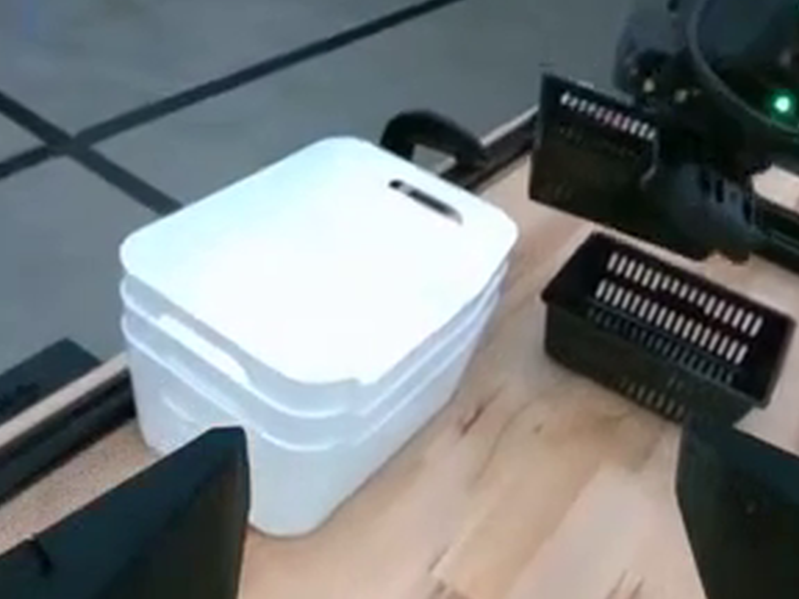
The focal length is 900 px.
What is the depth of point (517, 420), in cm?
57.4
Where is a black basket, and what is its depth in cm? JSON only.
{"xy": [689, 370], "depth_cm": 55.8}
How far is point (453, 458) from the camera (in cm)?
53.8
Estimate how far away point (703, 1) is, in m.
0.431
